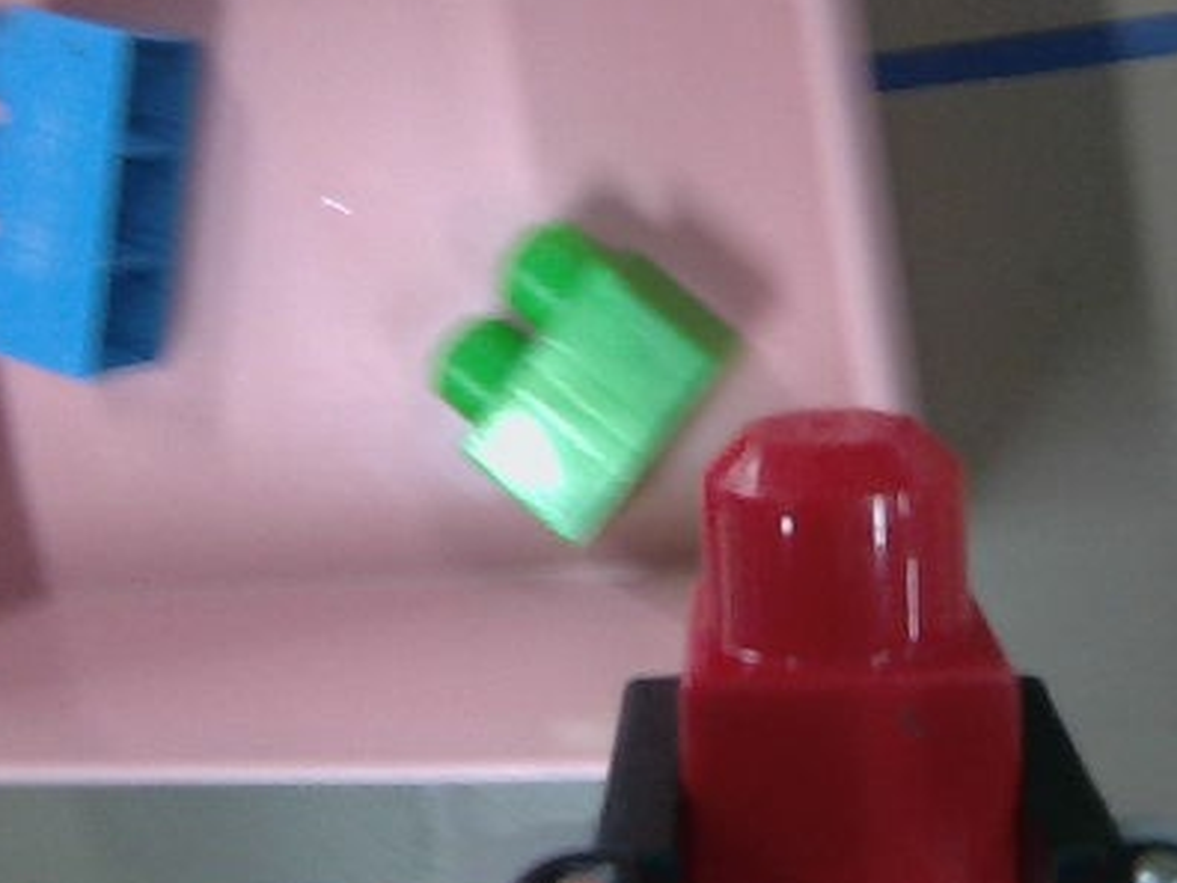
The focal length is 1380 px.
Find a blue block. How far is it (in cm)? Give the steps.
Position in the image: (75, 179)
Endpoints: (41, 363), (86, 21)
Size in pixels = √((86 − 41)² + (363 − 21)²) = 345 px
Physical size ≈ 9.2 cm
Depth = focal length × physical size ÷ size in pixels = 1380 × 9.2 ÷ 345 = 36.8 cm
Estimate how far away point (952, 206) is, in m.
0.340
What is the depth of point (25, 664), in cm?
36.7
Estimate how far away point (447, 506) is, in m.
0.383
